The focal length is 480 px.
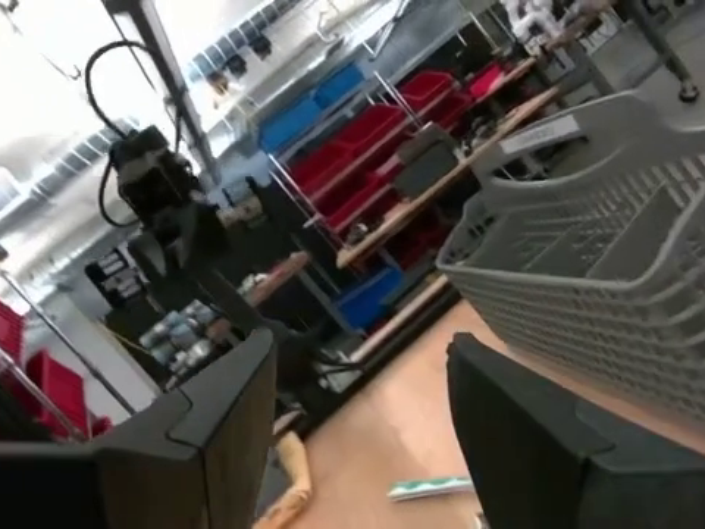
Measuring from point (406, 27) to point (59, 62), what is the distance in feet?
9.855

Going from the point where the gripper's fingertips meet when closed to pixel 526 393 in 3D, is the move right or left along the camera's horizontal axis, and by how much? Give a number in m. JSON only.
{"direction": "right", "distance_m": 0.025}

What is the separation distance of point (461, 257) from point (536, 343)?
12.5 cm

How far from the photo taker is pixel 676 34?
4.527 m

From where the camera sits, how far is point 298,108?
14.246 ft

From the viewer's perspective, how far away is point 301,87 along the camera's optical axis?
15.364ft

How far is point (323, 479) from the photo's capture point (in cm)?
59.0

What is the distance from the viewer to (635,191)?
13.24 inches

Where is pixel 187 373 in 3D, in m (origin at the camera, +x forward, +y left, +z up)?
(2.677, 0.962, -0.635)

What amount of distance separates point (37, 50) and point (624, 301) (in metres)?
3.754

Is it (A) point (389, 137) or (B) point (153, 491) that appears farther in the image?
(A) point (389, 137)

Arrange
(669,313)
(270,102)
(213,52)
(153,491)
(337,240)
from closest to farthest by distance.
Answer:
(153,491) → (669,313) → (337,240) → (213,52) → (270,102)

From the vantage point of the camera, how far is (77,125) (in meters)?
3.811

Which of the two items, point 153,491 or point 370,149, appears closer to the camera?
point 153,491

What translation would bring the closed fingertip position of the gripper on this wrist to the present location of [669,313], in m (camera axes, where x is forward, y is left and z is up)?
(0.142, -0.158, -0.006)

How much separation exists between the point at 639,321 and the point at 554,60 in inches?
167.29

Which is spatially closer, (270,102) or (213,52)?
(213,52)

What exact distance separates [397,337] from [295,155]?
371.8 centimetres

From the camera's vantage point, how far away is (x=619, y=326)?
29.5cm

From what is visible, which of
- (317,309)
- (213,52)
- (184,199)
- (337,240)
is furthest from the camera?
(213,52)

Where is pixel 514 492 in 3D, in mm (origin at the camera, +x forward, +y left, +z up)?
(78, -26, -37)

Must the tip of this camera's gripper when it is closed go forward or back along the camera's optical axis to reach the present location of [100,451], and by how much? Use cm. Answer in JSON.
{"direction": "back", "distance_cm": 7.6}

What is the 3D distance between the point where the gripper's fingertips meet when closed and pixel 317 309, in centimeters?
321.9

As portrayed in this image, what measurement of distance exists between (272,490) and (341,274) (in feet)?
9.799

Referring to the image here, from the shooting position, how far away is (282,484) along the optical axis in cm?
60.2

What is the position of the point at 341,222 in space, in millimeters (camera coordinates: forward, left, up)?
(3776, 97, 331)

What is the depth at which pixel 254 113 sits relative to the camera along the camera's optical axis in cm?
471.7
